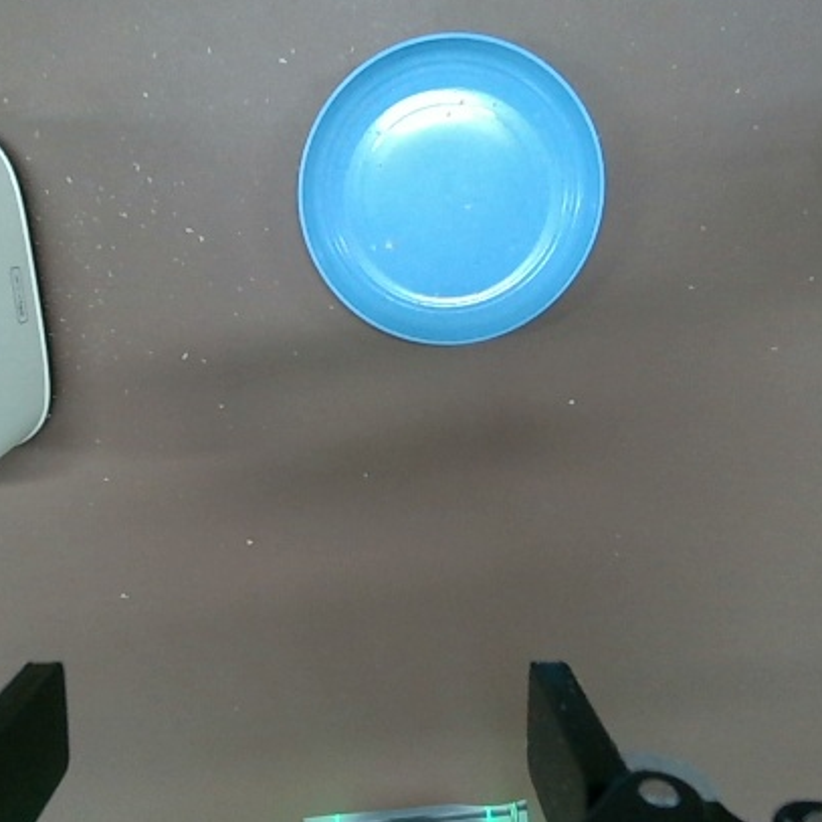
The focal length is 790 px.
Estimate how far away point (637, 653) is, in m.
0.630
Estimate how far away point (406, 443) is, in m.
0.584
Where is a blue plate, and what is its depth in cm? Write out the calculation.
Pixel: (453, 160)
Edges: (451, 35), (451, 344)
Span in pixels = 344 - 35 = 309 px
Physical span ≈ 19.8 cm
Depth = focal length · physical span / span in pixels = 790 · 19.8 / 309 = 50.6 cm
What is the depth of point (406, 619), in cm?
62.5
